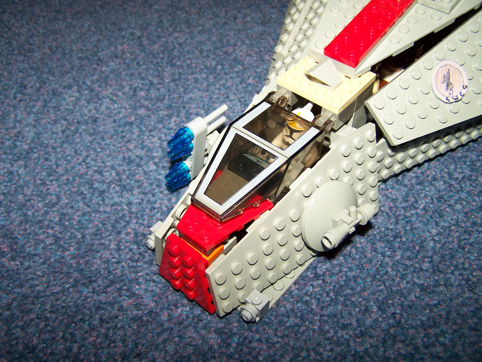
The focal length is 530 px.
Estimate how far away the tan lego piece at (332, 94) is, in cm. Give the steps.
Endpoints: (277, 82), (375, 74)
Real size ≈ 4.4 cm
Apparent size = √((375 − 277)² + (82 − 74)²) = 98 px
Distance = focal length × real size ÷ apparent size = 530 × 4.4 ÷ 98 = 23.8 cm
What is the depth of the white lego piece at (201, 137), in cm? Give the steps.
Endpoints: (226, 105), (191, 179)
Real size ≈ 4.1 cm
Apparent size = √((226 − 191)² + (179 − 105)²) = 82 px
Distance = focal length × real size ÷ apparent size = 530 × 4.1 ÷ 82 = 26.5 cm
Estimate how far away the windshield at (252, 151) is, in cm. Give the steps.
Endpoints: (285, 97), (215, 218)
Real size ≈ 5.8 cm
Apparent size = √((285 − 215)² + (218 − 97)²) = 140 px
Distance = focal length × real size ÷ apparent size = 530 × 5.8 ÷ 140 = 22.0 cm
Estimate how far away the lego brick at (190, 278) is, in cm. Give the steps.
Endpoints: (170, 234), (213, 312)
Real size ≈ 3.7 cm
Apparent size = √((213 − 170)² + (312 − 234)²) = 89 px
Distance = focal length × real size ÷ apparent size = 530 × 3.7 ÷ 89 = 22.0 cm
